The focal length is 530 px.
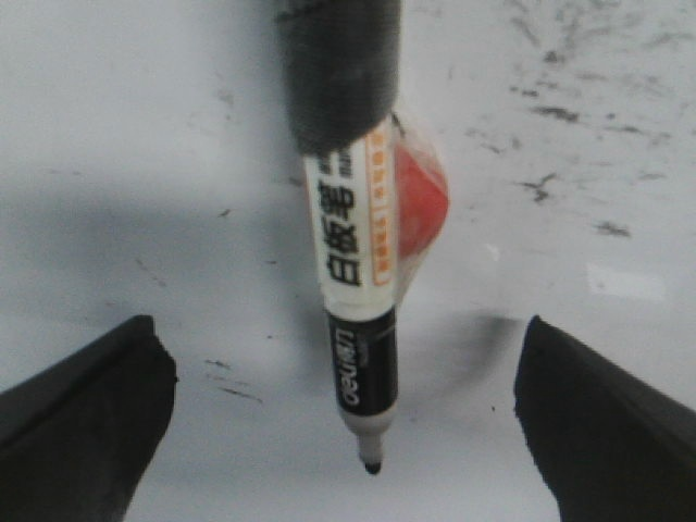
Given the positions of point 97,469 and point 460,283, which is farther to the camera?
point 460,283

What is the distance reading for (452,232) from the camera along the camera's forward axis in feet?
0.399

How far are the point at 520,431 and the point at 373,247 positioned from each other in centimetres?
10.0

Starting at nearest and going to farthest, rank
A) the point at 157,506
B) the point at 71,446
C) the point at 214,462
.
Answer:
the point at 71,446 → the point at 214,462 → the point at 157,506

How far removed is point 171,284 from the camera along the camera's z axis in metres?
0.142

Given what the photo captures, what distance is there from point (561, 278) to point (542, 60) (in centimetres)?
5.2

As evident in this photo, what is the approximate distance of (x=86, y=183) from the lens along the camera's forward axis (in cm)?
12.6

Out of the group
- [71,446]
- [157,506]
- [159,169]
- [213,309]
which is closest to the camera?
[71,446]

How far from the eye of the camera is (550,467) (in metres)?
0.094

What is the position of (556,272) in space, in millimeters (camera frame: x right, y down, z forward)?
(48, 8, 124)

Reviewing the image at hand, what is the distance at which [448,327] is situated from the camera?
139 mm

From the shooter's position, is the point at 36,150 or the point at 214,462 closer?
the point at 36,150

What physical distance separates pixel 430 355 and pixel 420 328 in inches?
0.40

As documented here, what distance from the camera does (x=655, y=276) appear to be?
122 millimetres

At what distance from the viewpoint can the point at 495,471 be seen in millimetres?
177

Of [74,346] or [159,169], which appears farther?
[74,346]

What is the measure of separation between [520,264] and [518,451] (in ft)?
0.249

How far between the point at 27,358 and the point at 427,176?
14.0 centimetres

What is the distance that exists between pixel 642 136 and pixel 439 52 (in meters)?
0.043

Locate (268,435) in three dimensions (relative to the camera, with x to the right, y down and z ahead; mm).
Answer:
(-27, 66, 177)

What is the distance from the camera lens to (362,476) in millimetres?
189

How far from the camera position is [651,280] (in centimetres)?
12.3

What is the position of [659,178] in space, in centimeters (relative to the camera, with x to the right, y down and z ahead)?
(6.3, -1.2, 10.8)
